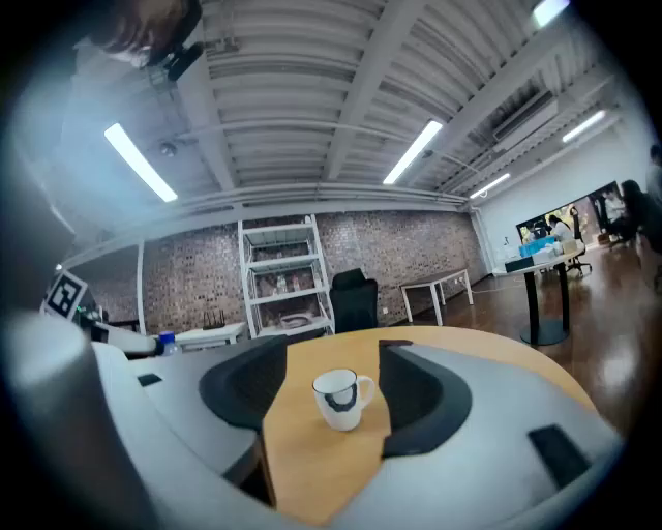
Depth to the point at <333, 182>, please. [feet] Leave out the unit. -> 8.3
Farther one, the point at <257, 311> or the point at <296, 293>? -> point at <257, 311>
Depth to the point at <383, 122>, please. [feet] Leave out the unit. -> 5.5
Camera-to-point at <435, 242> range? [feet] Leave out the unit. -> 11.3
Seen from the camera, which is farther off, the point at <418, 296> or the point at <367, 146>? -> point at <418, 296>
